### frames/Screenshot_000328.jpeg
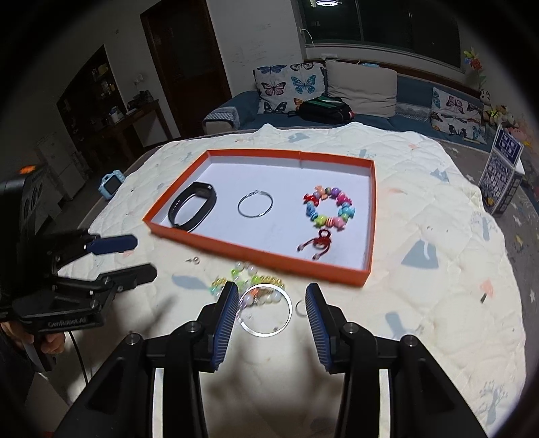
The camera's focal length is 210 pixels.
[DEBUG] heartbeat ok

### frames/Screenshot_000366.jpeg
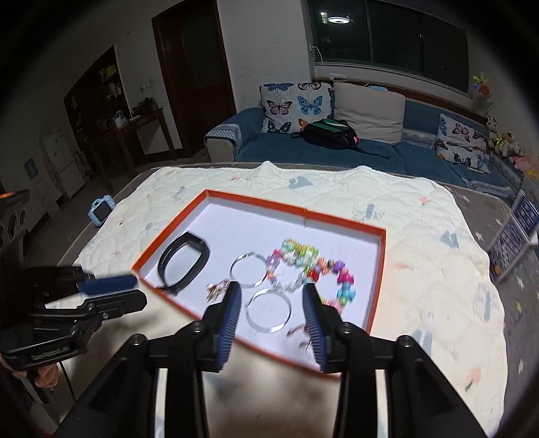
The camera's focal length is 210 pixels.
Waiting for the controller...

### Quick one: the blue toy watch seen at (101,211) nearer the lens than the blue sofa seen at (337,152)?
Yep.

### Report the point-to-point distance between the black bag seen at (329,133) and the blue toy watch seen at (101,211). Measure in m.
1.343 meters.

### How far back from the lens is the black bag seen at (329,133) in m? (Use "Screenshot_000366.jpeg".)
1.253 meters.

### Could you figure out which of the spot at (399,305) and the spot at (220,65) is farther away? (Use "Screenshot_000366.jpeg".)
The spot at (220,65).

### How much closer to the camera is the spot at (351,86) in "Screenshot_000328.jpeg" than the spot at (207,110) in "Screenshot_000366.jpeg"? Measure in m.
0.718 meters.

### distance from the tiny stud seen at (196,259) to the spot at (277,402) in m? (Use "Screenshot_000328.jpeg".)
0.181 meters.

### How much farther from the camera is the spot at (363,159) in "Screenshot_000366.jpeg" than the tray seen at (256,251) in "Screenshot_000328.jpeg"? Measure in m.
0.952 meters.

